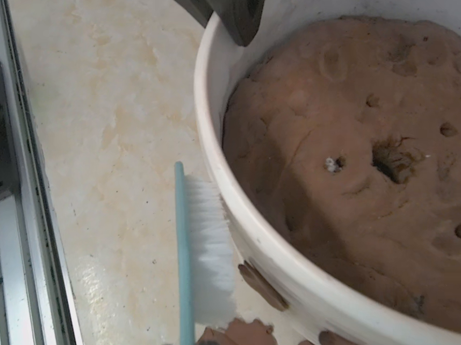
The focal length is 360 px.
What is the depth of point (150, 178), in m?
0.337
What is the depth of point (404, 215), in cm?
15.9
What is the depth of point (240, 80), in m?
0.212
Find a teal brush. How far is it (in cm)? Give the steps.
Location: (206, 305)
Endpoints: (179, 303), (234, 302)
Apparent span = √((234 − 179)² + (303 − 302)²) = 55 px
Real span ≈ 1.6 cm
Distance = focal length × real span ÷ apparent span = 360 × 1.6 ÷ 55 = 10.5 cm
